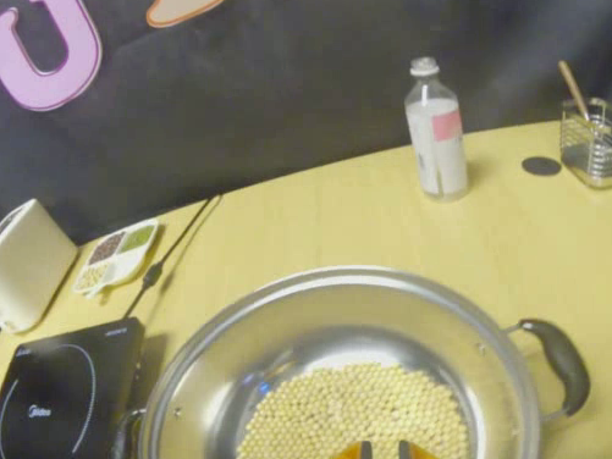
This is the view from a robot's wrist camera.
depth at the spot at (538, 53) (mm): 486
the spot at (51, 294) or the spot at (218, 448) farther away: spot at (51, 294)
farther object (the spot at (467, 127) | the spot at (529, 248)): spot at (467, 127)
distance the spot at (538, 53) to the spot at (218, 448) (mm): 717
